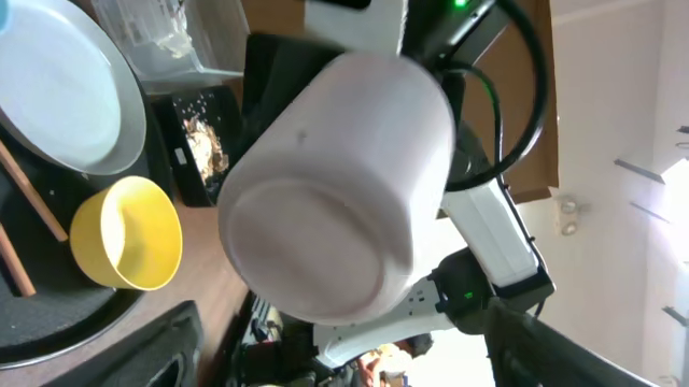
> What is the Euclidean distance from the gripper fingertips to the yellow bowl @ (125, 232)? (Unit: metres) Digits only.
0.387
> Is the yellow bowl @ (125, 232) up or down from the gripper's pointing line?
down
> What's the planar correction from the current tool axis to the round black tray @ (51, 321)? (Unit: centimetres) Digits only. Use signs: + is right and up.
[-24.9, -15.4]
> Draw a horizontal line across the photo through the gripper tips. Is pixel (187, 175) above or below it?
above
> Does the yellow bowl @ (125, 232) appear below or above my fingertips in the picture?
above
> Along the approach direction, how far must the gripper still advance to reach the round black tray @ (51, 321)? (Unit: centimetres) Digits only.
14.4
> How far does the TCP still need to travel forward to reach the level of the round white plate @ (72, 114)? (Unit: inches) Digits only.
11.3
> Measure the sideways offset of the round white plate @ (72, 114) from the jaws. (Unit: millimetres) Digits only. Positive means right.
-283
